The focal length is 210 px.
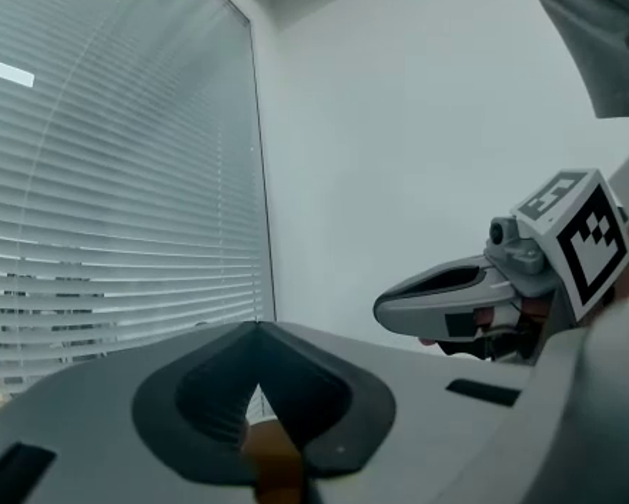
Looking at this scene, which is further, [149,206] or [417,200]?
[417,200]

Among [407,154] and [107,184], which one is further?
[407,154]

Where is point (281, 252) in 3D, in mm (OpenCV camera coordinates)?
(-103, 1, 686)

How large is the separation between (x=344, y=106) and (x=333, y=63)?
218mm

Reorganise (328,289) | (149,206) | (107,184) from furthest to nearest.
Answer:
(328,289)
(149,206)
(107,184)

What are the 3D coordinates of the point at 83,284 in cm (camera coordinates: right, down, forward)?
(-31.7, 6.4, 20.0)

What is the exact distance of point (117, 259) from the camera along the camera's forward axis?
0.824 feet

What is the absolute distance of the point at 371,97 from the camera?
0.62m

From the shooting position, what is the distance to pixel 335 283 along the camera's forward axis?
26.43 inches

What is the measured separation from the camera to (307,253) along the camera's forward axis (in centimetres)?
69.2

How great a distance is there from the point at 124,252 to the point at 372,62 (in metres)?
0.94

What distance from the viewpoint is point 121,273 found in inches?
10.12

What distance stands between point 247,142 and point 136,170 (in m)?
0.39

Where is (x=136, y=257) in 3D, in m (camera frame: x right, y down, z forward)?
(-0.288, 0.020, 0.281)

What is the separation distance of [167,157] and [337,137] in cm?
52.9

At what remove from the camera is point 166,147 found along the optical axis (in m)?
0.33

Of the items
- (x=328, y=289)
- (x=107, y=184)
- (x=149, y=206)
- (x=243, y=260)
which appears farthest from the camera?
(x=328, y=289)

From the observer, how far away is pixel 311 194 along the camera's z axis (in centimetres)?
68.5

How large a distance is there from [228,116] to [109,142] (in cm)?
38.0

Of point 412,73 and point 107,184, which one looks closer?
point 107,184

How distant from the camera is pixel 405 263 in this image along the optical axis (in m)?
0.62

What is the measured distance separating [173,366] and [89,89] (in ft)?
1.51

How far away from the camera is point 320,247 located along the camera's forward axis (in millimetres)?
681
